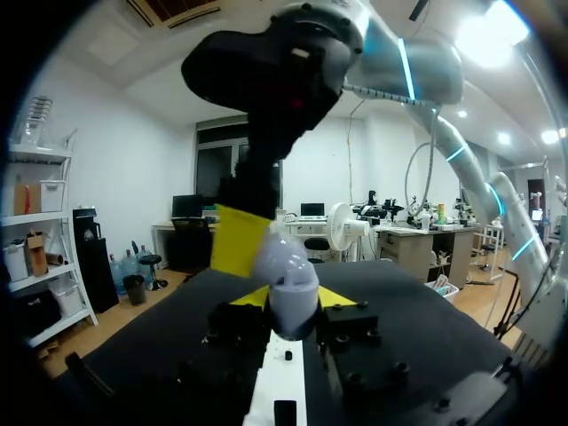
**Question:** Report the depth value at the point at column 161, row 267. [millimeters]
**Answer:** about 2332 mm

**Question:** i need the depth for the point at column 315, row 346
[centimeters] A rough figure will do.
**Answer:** about 24 cm

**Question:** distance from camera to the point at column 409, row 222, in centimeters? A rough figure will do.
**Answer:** about 174 cm

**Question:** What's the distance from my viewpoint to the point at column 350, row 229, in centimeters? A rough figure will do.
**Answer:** about 115 cm

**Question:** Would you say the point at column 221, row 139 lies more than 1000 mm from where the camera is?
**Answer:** yes

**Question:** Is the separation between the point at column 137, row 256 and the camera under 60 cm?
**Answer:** no

